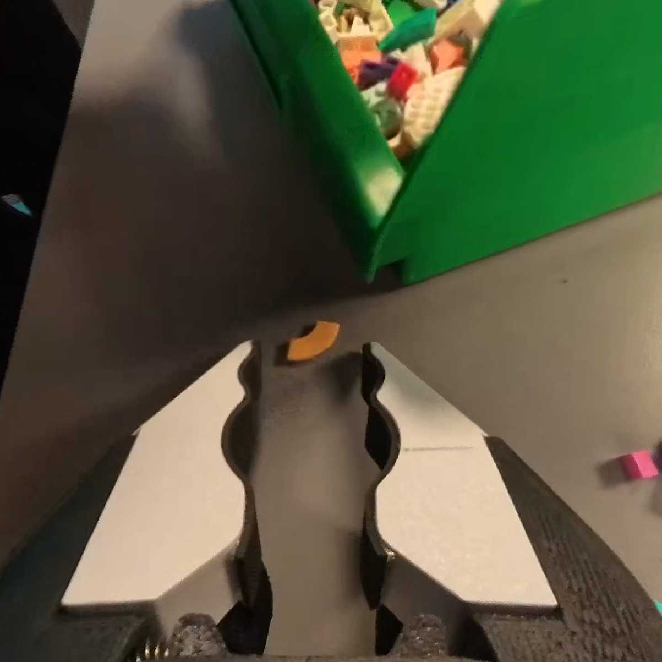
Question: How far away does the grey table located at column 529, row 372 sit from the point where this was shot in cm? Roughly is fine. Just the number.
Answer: 15

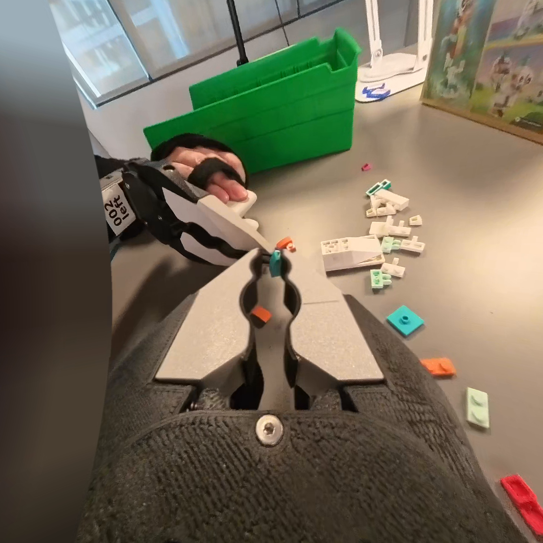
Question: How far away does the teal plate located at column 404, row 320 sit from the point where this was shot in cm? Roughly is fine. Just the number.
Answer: 15

